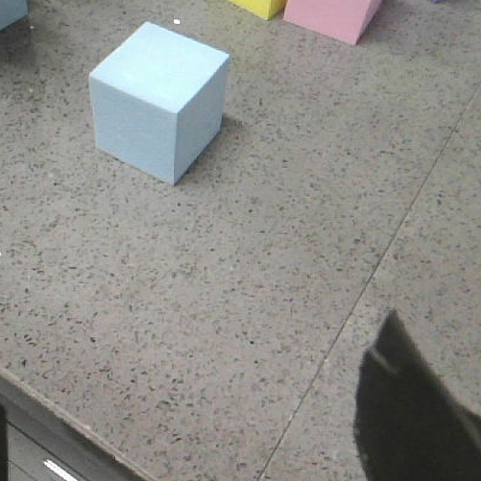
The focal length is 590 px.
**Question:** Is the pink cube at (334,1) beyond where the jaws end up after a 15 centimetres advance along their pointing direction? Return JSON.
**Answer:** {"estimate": true}

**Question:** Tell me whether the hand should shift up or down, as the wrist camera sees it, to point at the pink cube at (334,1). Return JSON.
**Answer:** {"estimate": "up"}

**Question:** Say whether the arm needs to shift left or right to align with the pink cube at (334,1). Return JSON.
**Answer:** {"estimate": "right"}

